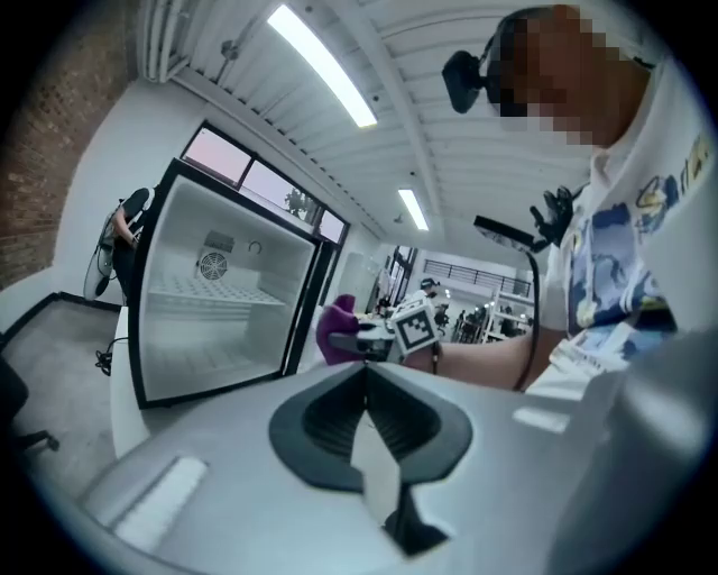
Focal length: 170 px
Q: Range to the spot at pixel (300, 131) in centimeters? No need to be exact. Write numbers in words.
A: One hundred sixty-four centimetres
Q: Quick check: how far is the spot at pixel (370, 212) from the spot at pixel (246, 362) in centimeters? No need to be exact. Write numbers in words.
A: Three hundred sixty-four centimetres
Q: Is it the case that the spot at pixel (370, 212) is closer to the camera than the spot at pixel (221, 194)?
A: No
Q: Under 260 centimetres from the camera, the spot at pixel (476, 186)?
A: Yes
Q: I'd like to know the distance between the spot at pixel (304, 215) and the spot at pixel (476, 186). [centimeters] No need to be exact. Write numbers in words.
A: Two hundred sixty-seven centimetres
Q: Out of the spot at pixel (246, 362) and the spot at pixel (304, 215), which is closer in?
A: The spot at pixel (246, 362)
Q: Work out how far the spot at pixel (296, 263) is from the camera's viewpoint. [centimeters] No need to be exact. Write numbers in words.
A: Forty-five centimetres
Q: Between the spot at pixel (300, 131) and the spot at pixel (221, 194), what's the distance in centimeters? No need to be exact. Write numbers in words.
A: Two hundred thirty-one centimetres
